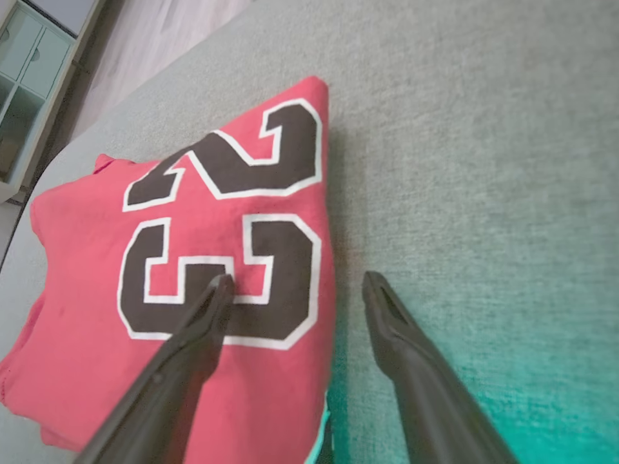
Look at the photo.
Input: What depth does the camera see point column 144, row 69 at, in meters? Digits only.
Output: 1.458
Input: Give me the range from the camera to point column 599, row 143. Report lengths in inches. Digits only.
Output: 3.3
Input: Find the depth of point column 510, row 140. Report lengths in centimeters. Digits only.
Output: 9.6
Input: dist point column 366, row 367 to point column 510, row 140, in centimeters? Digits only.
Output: 7.9
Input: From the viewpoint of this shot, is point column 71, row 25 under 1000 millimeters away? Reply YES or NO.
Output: NO
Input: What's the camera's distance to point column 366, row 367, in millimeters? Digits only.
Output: 94
